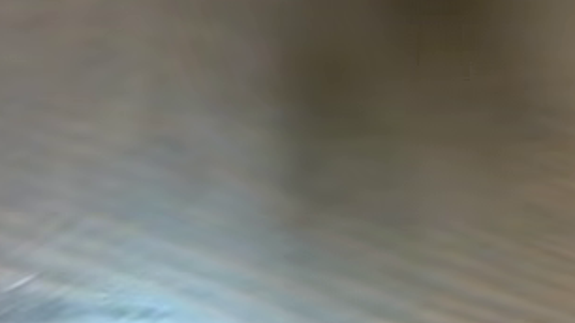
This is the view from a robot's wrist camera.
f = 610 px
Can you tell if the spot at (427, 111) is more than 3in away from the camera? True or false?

true

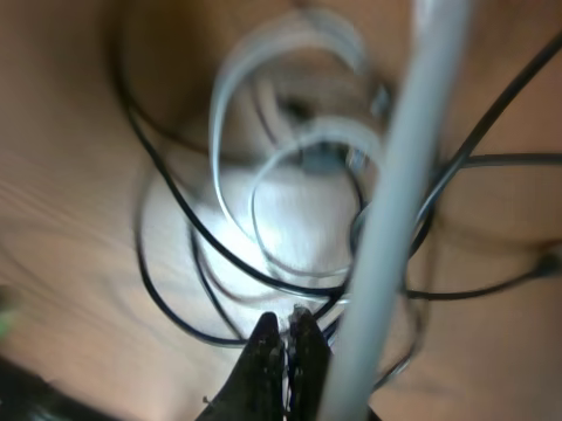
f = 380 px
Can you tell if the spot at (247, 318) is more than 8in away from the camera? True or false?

true

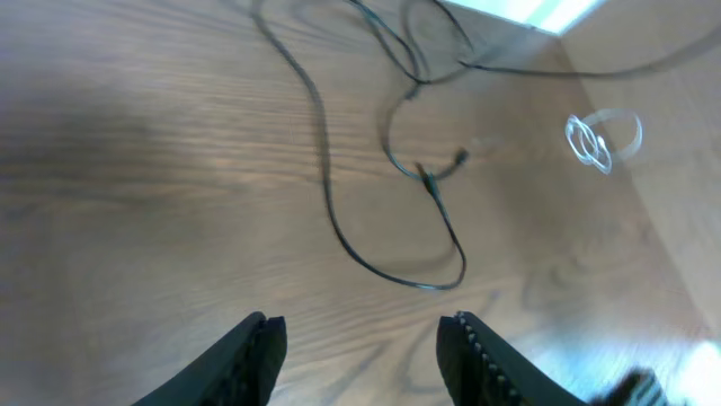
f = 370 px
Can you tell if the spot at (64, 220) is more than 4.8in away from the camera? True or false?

true

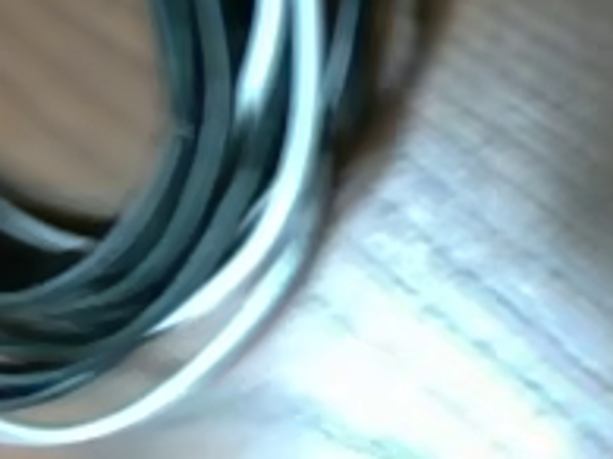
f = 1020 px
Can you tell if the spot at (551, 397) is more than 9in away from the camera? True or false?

false

